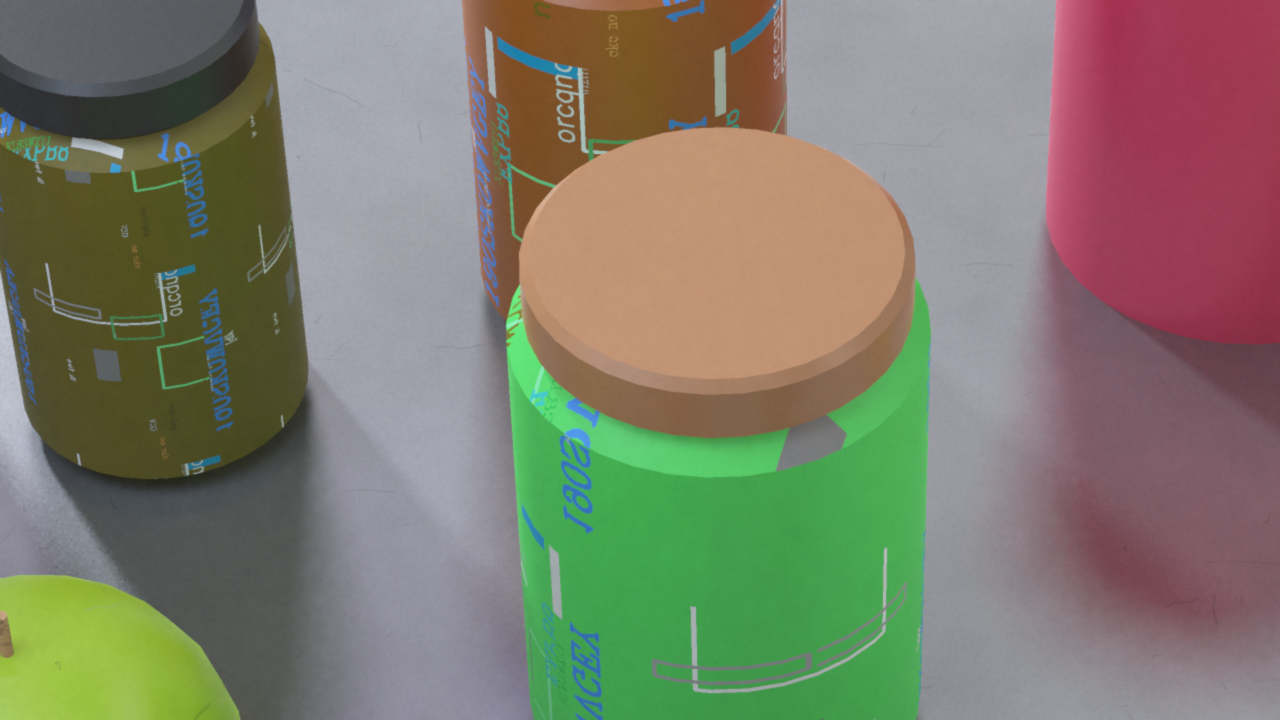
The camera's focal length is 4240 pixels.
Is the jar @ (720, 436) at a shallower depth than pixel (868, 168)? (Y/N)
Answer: Y
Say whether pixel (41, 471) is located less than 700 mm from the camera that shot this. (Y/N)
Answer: N
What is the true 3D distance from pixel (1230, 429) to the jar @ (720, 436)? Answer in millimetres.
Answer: 198
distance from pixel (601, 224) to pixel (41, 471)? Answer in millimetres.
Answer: 192
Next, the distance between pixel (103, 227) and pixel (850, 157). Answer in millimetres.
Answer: 209
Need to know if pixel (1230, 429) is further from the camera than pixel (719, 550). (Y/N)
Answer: Y
